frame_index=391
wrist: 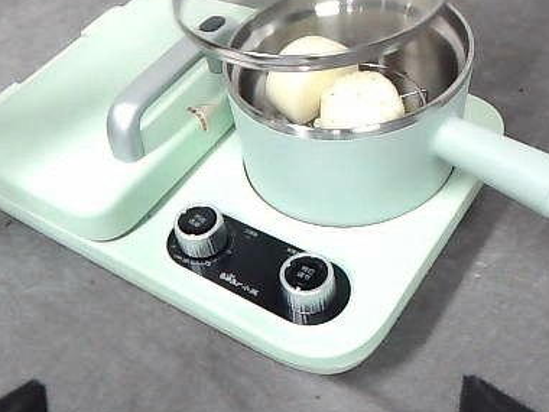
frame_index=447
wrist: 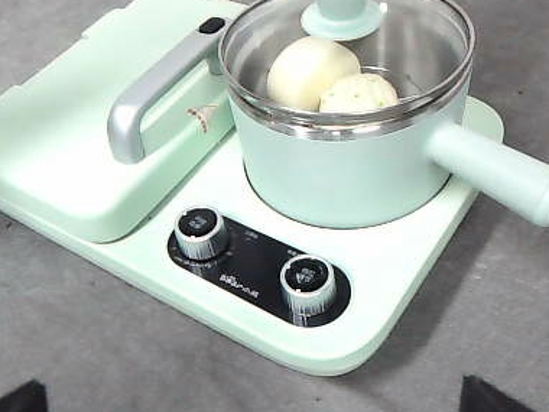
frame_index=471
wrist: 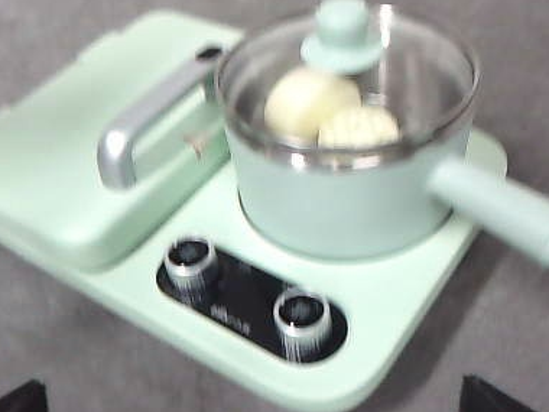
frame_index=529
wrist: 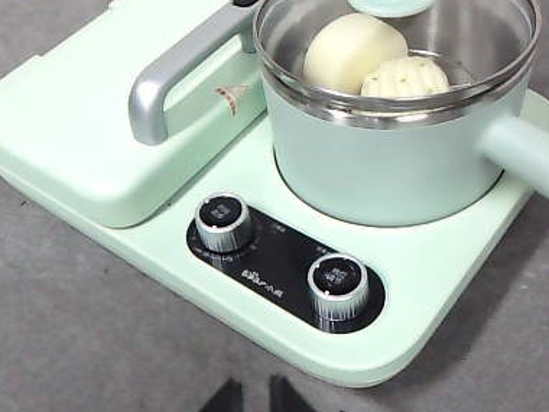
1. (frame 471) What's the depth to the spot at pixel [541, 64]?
Close to 630 millimeters.
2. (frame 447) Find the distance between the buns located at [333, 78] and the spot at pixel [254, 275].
About 139 millimeters, straight-line.
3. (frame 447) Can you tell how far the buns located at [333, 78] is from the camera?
Roughly 436 millimeters.
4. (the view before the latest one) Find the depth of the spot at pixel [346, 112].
Estimated at 416 millimeters.
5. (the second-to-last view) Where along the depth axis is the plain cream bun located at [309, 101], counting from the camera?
It's roughly 418 millimeters from the lens.
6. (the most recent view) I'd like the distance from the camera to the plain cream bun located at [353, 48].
I'd say 398 millimeters.
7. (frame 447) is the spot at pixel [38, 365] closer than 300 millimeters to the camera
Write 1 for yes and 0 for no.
0
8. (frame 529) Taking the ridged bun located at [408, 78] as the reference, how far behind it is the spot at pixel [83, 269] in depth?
The spot at pixel [83, 269] is 89 millimeters farther back.
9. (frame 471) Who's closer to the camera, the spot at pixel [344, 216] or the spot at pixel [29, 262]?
Going with the spot at pixel [344, 216].
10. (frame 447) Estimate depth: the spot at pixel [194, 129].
Maybe 478 millimeters.
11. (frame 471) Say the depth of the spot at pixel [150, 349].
Its depth is about 445 millimeters.
